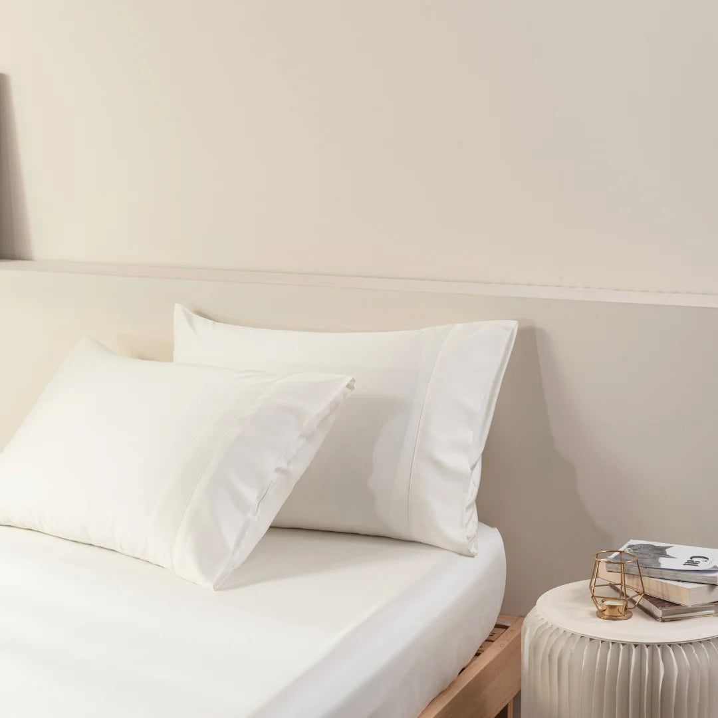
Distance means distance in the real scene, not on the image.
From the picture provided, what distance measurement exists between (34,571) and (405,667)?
27.6 inches

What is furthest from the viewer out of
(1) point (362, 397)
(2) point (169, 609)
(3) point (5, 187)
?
(3) point (5, 187)

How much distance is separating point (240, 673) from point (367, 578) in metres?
0.39

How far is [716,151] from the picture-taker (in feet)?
6.12

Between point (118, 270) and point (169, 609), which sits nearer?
point (169, 609)

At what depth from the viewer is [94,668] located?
1.30 meters

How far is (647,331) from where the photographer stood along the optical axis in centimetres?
185

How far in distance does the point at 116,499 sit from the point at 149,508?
8 centimetres

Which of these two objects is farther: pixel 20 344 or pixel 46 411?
pixel 20 344

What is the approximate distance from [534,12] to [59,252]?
152 centimetres

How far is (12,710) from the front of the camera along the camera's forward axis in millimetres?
1188

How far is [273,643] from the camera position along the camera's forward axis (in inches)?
54.1

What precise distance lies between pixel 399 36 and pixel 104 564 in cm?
133

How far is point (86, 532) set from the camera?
1751 mm

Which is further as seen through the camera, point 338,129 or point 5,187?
point 5,187

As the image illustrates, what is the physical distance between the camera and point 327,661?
4.37 feet

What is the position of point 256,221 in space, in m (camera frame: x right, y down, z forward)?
(-0.27, -0.36, 2.40)

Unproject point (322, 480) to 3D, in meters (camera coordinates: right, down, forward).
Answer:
(-0.07, 0.24, 1.85)

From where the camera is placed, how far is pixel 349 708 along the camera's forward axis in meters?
1.30

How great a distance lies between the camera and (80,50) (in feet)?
8.47

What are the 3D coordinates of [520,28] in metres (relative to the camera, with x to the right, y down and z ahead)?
(0.35, -0.72, 2.01)

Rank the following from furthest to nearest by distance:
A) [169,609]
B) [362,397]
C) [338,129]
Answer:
[338,129], [362,397], [169,609]

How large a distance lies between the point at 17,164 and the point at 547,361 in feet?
5.62
